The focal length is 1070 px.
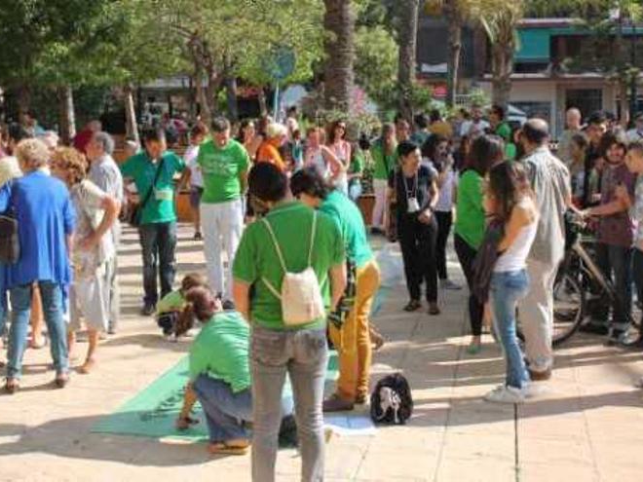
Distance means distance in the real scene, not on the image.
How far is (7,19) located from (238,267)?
12.0 m

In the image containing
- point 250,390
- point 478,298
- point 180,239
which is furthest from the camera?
point 180,239

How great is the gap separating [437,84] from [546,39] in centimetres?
591

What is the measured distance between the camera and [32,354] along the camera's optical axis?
7860 mm

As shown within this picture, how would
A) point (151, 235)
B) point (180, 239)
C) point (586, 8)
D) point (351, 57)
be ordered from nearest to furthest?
1. point (151, 235)
2. point (180, 239)
3. point (351, 57)
4. point (586, 8)

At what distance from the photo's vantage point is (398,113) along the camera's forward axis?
935 inches

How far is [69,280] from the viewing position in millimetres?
6911

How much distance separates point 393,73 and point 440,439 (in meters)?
36.4

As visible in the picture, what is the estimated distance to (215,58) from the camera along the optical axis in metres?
23.4

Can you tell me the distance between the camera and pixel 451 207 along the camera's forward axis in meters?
10.3

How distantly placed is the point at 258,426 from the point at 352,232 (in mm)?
1746

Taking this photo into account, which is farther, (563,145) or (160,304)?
(563,145)

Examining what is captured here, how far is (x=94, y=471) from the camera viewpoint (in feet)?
17.9

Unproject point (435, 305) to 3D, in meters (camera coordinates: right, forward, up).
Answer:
(1.01, 9.44, -0.57)

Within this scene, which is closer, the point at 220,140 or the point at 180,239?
the point at 220,140

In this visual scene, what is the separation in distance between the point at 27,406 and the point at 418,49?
51226 millimetres

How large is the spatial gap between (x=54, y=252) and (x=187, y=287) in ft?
4.11

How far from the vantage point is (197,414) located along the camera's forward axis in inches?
248

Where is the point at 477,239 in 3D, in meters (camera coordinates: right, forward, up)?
(1.21, 8.33, 0.02)

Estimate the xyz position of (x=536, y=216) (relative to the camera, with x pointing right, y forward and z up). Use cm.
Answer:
(132, 660, 15)

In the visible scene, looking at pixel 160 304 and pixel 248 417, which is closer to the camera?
pixel 248 417

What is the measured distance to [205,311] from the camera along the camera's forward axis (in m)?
5.83

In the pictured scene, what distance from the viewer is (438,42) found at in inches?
2189
